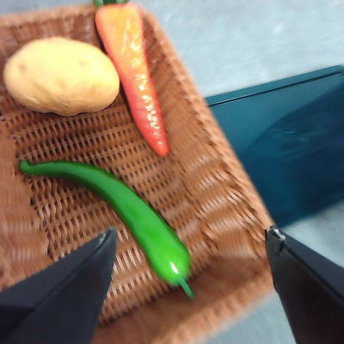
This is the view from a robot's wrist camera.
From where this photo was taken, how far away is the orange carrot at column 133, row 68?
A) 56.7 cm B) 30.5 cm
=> B
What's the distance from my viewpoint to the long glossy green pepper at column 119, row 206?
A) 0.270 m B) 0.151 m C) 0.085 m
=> A
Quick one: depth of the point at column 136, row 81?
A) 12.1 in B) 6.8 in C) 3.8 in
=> A
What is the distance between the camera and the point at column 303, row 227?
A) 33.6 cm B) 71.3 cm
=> A
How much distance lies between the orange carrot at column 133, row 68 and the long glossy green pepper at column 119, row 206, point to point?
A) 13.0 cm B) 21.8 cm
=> A
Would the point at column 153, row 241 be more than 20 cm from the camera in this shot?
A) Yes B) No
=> A
